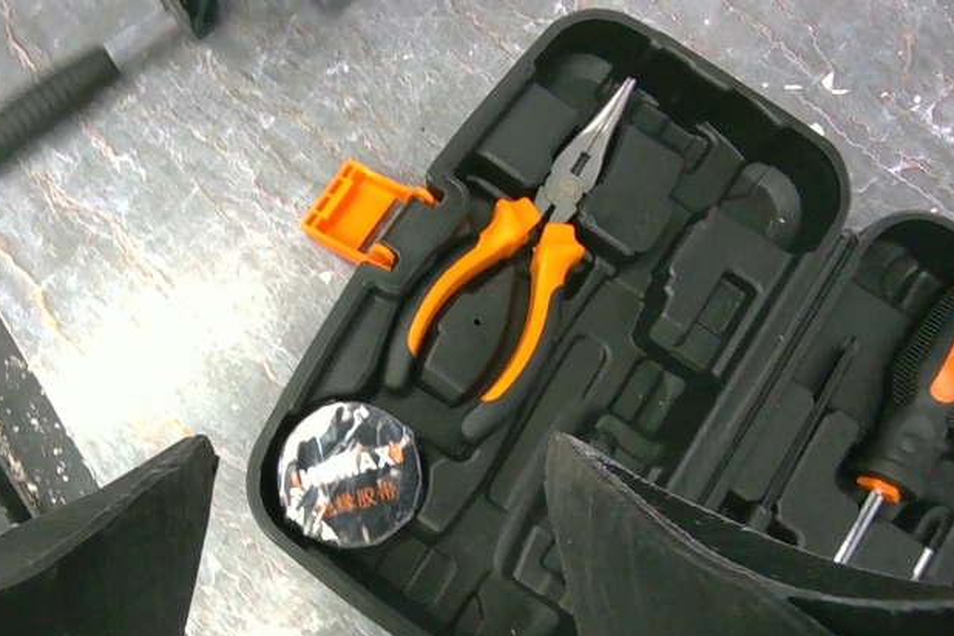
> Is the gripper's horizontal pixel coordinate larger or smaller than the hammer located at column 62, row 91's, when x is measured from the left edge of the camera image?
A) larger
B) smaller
A
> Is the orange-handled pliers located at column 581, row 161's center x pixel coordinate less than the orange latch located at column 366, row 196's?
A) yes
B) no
B
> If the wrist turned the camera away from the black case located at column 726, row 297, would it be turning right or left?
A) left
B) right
A
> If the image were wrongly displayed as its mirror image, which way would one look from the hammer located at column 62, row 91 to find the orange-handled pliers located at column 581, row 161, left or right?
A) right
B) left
B
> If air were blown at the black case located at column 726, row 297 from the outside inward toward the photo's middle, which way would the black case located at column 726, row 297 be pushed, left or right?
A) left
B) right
A
